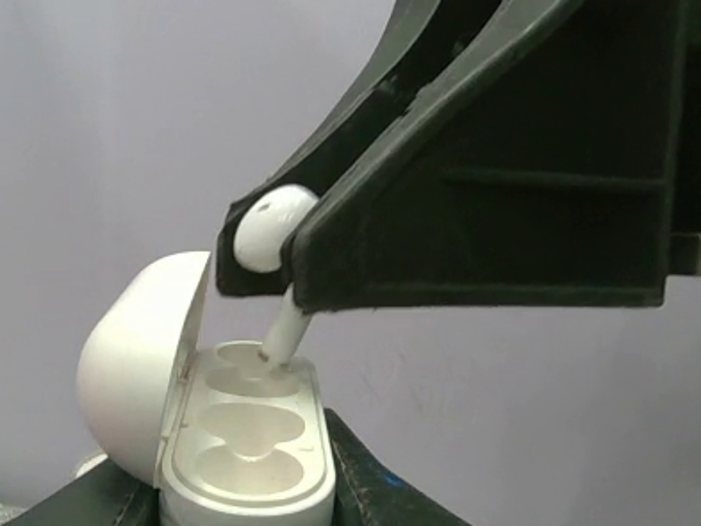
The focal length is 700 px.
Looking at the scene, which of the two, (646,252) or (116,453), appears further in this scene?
(646,252)

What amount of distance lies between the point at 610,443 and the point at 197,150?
50.6cm

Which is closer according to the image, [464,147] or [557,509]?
[464,147]

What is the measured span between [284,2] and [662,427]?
1.780ft

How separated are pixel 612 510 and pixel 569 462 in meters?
0.07

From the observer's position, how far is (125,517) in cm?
8.0

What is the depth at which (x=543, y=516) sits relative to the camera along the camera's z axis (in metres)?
0.73

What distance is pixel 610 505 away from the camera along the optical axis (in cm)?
71.7

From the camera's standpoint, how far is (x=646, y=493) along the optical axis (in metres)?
0.71

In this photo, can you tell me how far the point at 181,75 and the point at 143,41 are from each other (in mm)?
53

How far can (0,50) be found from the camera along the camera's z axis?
0.74m

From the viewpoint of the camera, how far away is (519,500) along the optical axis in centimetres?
72.8

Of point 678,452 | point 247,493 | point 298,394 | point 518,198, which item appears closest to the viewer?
point 247,493

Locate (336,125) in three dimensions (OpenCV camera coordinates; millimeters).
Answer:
(-3, -28, 148)

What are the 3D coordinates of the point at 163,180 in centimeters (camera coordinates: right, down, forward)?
(-19.8, -8.7, 73.2)

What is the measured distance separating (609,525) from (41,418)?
0.65 meters

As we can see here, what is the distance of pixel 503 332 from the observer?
705 mm

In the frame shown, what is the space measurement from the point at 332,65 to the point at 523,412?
388 millimetres

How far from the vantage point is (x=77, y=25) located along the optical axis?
722 millimetres

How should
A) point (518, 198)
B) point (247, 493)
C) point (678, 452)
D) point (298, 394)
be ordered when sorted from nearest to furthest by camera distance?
point (247, 493)
point (298, 394)
point (518, 198)
point (678, 452)

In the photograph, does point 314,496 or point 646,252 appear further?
point 646,252

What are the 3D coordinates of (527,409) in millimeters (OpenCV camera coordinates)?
(174, 146, 713)

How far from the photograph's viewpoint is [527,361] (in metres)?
0.71
